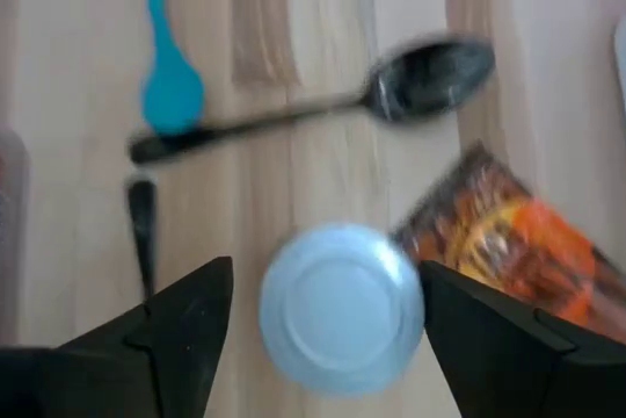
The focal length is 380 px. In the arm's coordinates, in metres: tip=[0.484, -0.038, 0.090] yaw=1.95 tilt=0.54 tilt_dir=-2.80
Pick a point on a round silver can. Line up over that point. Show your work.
Round silver can: pixel (341, 307)
Where the gripper would land: (328, 276)
Offset right in the image ≈ 0.002 m
Offset up in the image ≈ -0.008 m
Image right, in the arm's axes = (cos(yaw), sin(yaw)) = (cos(1.95), sin(1.95)) = (-0.370, 0.929)
Image up, in the arm's axes = (-sin(yaw), cos(yaw)) = (-0.929, -0.370)
Move = offset right · image right + offset up · image up = 0.002 · (-0.370, 0.929) + (-0.008) · (-0.929, -0.370) = (0.007, 0.005) m
Goal = tip + move = (0.484, -0.038) + (0.007, 0.005) = (0.491, -0.033) m
Length of the move = √(0.007² + 0.005²) = 0.009 m
Lined up before the move (within 0.02 m)? 0.009 < 0.02, so yes
